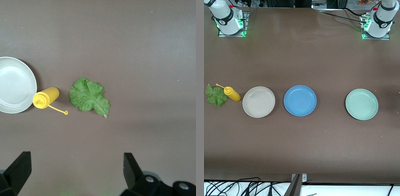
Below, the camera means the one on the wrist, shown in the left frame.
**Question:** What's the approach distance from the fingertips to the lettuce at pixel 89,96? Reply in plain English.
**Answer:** Depth-wise, along the approach, the lettuce at pixel 89,96 lies in front of the fingers by 15.9 in.

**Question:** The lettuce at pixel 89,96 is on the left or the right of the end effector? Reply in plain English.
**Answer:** The side of the gripper that the lettuce at pixel 89,96 is on is the right.

